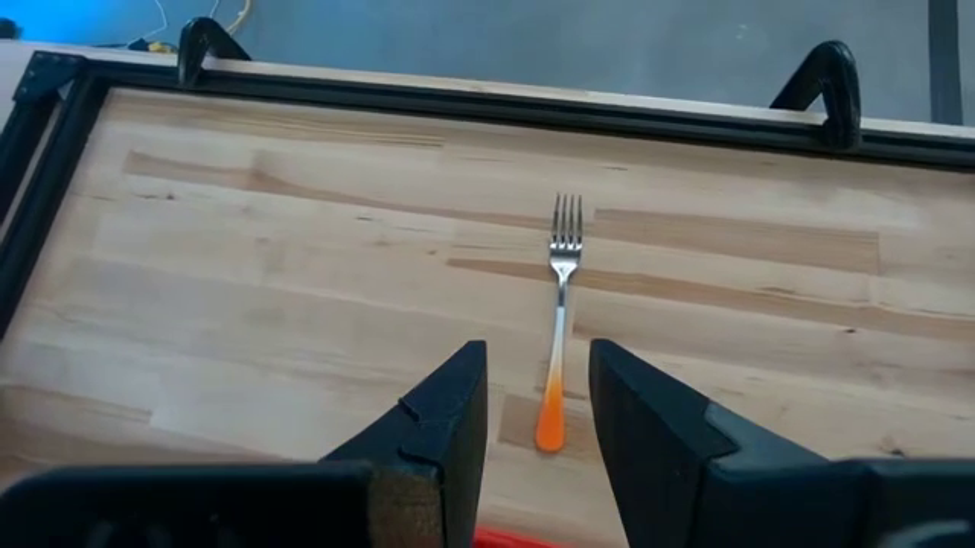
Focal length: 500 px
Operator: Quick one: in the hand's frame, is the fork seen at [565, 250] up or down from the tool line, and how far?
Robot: down: 7.1 centimeters
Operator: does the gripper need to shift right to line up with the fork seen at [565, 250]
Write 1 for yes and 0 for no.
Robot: 1
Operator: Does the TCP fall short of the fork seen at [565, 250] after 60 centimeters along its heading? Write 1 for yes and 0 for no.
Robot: 0
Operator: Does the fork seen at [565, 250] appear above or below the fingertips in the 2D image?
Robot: above
